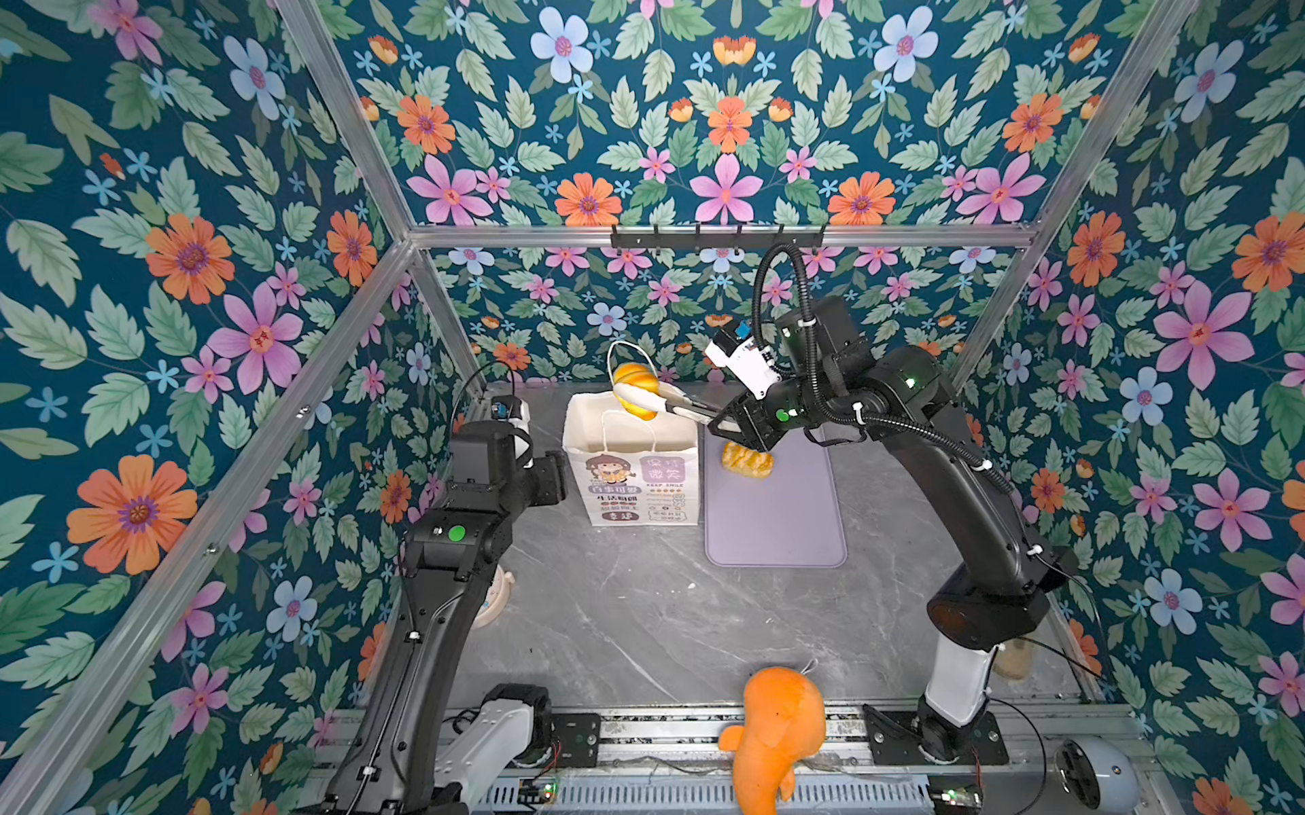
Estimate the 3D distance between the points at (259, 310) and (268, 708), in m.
0.533
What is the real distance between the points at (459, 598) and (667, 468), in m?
0.426
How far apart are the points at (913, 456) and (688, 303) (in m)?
0.727
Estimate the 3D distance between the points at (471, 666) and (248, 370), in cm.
55.2
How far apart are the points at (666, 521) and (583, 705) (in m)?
0.342
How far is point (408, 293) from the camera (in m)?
0.996
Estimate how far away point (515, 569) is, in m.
0.944
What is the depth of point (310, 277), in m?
0.744
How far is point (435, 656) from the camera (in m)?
0.424
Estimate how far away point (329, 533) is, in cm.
79.8
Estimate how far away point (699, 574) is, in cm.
93.2
